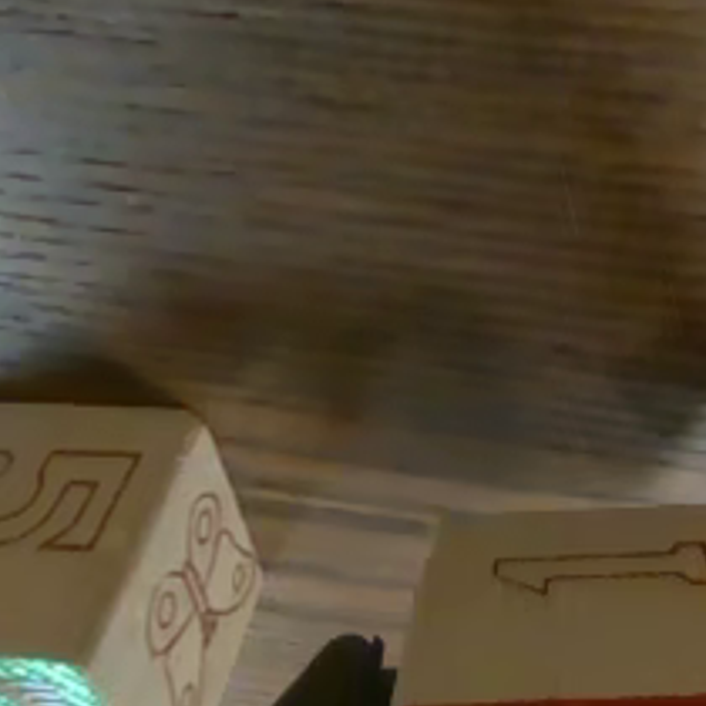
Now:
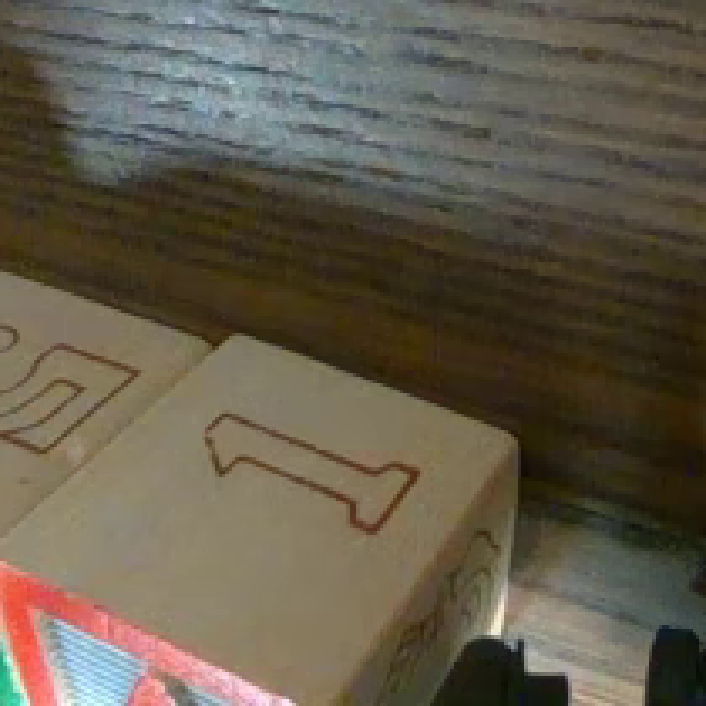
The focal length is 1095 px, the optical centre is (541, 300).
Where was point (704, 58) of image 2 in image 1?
[495, 222]
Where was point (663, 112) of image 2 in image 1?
[466, 257]
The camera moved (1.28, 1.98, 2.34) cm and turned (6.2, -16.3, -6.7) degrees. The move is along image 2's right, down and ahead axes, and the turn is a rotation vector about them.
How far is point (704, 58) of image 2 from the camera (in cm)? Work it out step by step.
In image 1: (495, 222)
Lens distortion: small
Without the rotation = (495, 222) rotated by (-6.2, 16.3, 6.7) degrees = (814, 354)
Shift in y = 354 - 58 = 296 px
Pixels from centre = 354 - 300 = 54 px
Depth = (focal length * move down - pixels from centre * move ahead) / shift = (1095 * 1.98 - 54 * 2.34) / 296 = (2168.1 - 126.36) / 296 = 2041.74 / 296 = 6.9 cm
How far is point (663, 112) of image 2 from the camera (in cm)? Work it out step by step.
In image 1: (466, 257)
Lens distortion: small
Without the rotation = (466, 257) rotated by (-6.2, 16.3, 6.7) degrees = (780, 386)
Shift in y = 386 - 112 = 274 px
Pixels from centre = 386 - 300 = 86 px
Depth = (focal length * move down - pixels from centre * move ahead) / shift = (1095 * 1.98 - 86 * 2.34) / 274 = (2168.1 - 201.24) / 274 = 1966.86 / 274 = 7.2 cm
